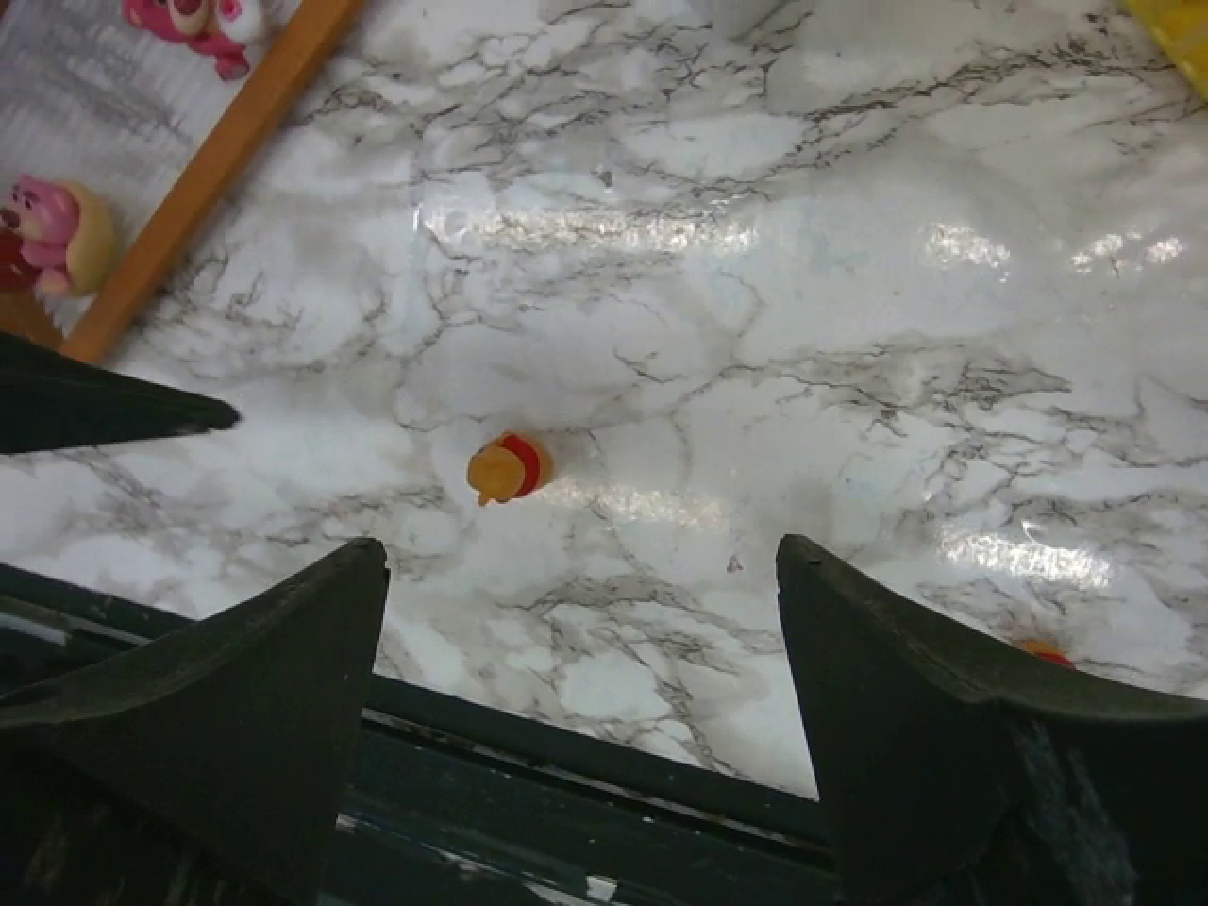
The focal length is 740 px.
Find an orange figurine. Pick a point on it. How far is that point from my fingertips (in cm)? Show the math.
Where the fingertips would meet: pixel (578, 555), depth ≈ 14.9 cm
Orange figurine: pixel (514, 463), depth ≈ 32.9 cm
Ahead = object depth − fingertip depth = 32.9 − 14.9 = 18.0 cm
Right of the fingertips ≈ -3.6 cm
Down from the fingertips ≈ -1.7 cm
Total distance = √(ahead² + right² + down²) = √(18.0² + (-3.6)² + (-1.7)²) = 18.4 cm
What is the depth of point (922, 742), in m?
0.080
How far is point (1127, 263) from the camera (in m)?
0.271
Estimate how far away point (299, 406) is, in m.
0.407
